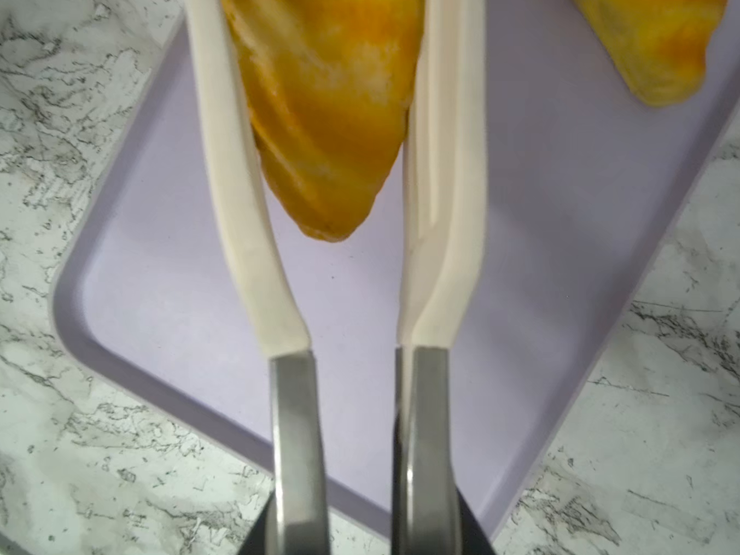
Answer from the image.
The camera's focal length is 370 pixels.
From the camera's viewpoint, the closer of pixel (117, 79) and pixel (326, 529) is pixel (326, 529).
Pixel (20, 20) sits 20 cm from the camera.
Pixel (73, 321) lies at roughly 20 cm from the camera.
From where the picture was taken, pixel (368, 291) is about 20 cm away.
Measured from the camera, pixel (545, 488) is 21 cm away.
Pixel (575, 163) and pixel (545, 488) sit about 17 cm from each other.
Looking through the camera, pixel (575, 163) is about 20 cm away.
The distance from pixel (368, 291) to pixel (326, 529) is 15 cm.
